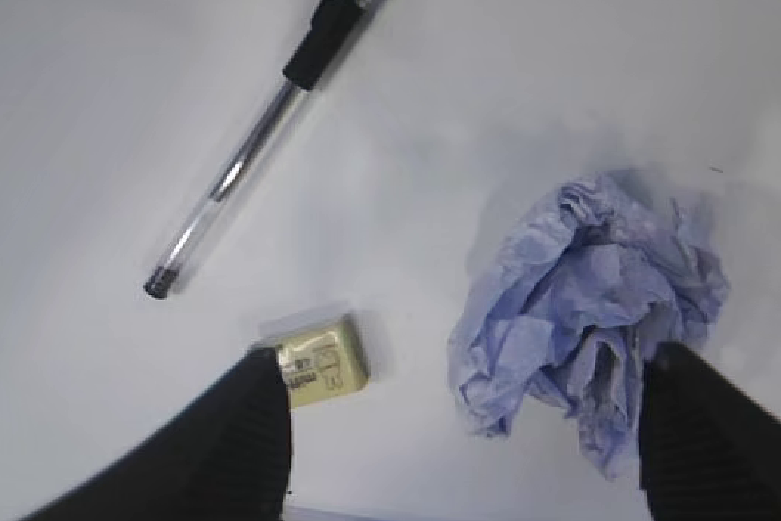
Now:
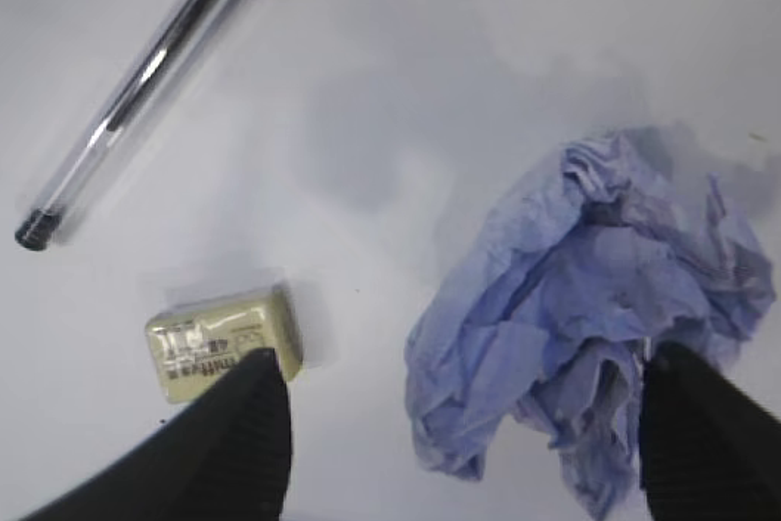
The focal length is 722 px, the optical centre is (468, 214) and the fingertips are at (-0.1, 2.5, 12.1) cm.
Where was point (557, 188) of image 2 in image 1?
[555, 215]
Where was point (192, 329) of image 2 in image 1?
[282, 352]
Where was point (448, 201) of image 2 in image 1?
[476, 241]
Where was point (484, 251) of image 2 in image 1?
[501, 265]
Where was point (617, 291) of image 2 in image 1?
[607, 291]
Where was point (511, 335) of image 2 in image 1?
[525, 325]
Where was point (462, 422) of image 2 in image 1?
[490, 391]
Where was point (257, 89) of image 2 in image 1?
[326, 163]
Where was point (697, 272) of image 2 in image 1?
[669, 273]
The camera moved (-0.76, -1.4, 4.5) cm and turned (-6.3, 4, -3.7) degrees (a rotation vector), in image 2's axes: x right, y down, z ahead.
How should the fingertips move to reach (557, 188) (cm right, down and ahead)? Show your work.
In image 1: (555, 215)
Lens distortion: small
Corrected for the turn = (555, 215) rotated by (6.3, -4, 3.7) degrees = (507, 140)
Parallax in x = 507 - 557 = -50 px
Pixels from centre = 507 - 468 = 39 px
Depth = (focal length × move right - pixels from centre × move ahead) / parallax = (722 × (-0.76) - 39 × 4.5) / (-50) = (-548.72 - 175.5) / (-50) = -724.22 / (-50) = 14.5 cm
Right of the camera = (x - centre x) × depth / focal length = (557 - 468) × 14.5 / 722 = 1.8 cm
Down from the camera = (y - centre y) × depth / focal length = (188 - 214) × 14.5 / 722 = -0.5 cm
From the fingertips = (right, down, depth) - fingertips = (1.8, -0.5, 14.5) - (-0.1, 2.5, 12.1) = (1.9, -3.0, 2.4) cm
Between the fingers? no
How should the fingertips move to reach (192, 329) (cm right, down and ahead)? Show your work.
In image 1: (282, 352)
Lens distortion: small
Corrected for the turn = (282, 352) rotated by (6.3, -4, 3.7) degrees = (224, 259)
Parallax in y = 259 - 329 = -70 px
Pixels from centre = 259 - 214 = 45 px
Depth = (focal length × move down - pixels from centre × move ahead) / parallax = (722 × (-1.4) - 45 × 4.5) / (-70) = (-1010.8 - 202.5) / (-70) = -1213.3 / (-70) = 17.3 cm
Right of the camera = (x - centre x) × depth / focal length = (192 - 468) × 17.3 / 722 = -6.6 cm
Down from the camera = (y - centre y) × depth / focal length = (329 - 214) × 17.3 / 722 = 2.8 cm
From the fingertips = (right, down, depth) - fingertips = (-6.6, 2.8, 17.3) - (-0.1, 2.5, 12.1) = (-6.5, 0.3, 5.2) cm
Between the fingers? no
